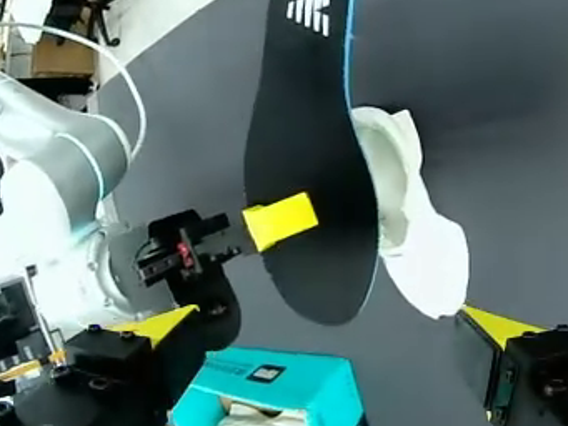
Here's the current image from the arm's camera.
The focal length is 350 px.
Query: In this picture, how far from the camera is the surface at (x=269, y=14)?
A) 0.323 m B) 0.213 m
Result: B
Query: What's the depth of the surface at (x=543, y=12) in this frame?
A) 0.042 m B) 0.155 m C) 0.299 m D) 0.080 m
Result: C
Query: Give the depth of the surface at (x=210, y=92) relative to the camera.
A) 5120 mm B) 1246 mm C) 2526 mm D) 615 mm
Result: D
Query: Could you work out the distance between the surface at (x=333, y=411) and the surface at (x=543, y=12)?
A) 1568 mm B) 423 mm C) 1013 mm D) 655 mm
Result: D
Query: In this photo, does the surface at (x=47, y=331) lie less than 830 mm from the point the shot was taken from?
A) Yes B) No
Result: B
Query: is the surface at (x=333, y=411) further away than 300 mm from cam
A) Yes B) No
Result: A
